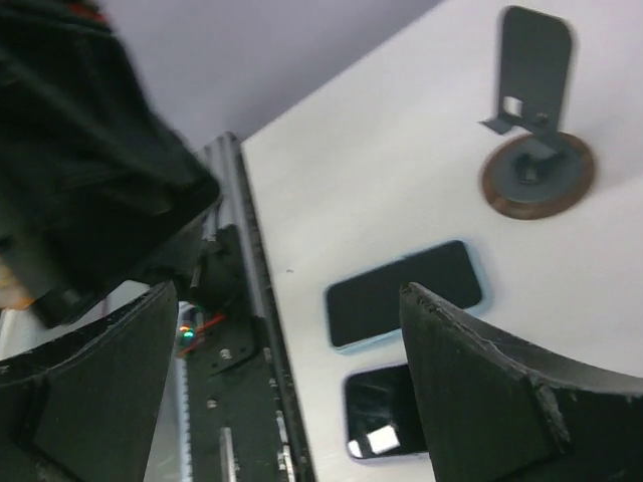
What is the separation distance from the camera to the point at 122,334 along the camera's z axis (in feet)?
0.318

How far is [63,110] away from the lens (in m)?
0.163

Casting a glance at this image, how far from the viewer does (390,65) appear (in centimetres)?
58.6

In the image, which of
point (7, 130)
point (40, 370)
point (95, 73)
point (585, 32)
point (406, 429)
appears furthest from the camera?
point (585, 32)

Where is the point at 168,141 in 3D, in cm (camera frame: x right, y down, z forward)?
(-7.5, -4.9, 20.7)

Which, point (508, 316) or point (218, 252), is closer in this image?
point (508, 316)

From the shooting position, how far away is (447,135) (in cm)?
48.0

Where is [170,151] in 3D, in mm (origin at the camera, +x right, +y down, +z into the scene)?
(-73, -43, 204)

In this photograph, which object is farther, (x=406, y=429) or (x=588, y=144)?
(x=588, y=144)

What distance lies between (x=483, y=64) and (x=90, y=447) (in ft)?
1.760

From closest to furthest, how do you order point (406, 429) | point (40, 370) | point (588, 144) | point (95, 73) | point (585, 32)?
1. point (40, 370)
2. point (95, 73)
3. point (406, 429)
4. point (588, 144)
5. point (585, 32)

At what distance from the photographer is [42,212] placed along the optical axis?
0.154 metres

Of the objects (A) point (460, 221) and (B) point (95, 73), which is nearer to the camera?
(B) point (95, 73)

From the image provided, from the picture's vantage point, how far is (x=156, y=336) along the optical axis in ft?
0.397

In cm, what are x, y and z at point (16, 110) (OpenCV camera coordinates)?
(-11.7, -5.0, 15.7)

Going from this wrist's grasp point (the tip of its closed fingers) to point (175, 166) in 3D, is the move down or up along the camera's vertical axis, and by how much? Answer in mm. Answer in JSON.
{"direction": "up", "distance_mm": 53}

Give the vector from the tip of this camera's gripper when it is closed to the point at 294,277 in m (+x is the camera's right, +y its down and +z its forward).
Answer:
(-0.019, 0.024, 0.341)

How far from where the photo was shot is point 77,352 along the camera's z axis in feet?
0.272

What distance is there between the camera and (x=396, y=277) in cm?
41.2

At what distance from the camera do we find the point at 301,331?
448 mm

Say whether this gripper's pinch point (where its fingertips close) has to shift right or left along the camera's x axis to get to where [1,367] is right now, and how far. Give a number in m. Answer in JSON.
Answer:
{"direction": "left", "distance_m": 0.047}

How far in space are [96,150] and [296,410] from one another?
31.6cm

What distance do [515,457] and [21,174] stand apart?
0.580 feet

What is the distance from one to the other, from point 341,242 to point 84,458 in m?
0.409

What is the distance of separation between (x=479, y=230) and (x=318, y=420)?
0.741 feet

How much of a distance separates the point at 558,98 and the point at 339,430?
0.310m

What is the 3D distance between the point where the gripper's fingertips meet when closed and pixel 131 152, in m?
0.096
